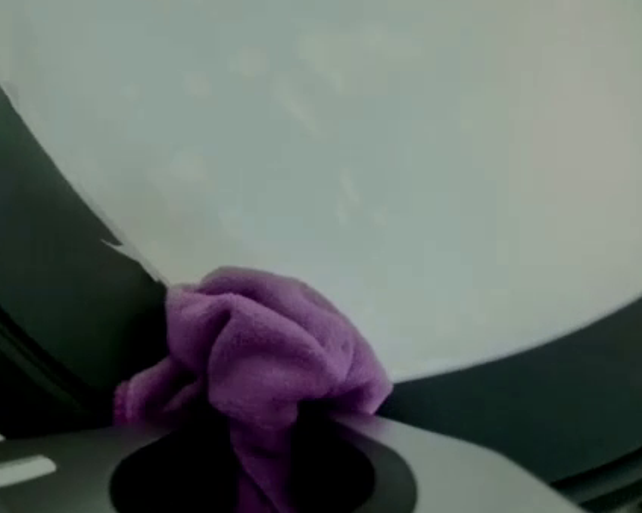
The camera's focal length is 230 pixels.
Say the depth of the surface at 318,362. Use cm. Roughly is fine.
I'd say 8 cm.
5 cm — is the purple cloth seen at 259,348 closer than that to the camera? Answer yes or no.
no
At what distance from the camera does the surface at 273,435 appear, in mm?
The camera is 70 mm from the surface at 273,435.
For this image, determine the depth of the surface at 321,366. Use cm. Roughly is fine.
Looks like 8 cm.
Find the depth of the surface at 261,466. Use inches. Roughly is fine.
3 in or so.
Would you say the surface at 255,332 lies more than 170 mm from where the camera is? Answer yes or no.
no
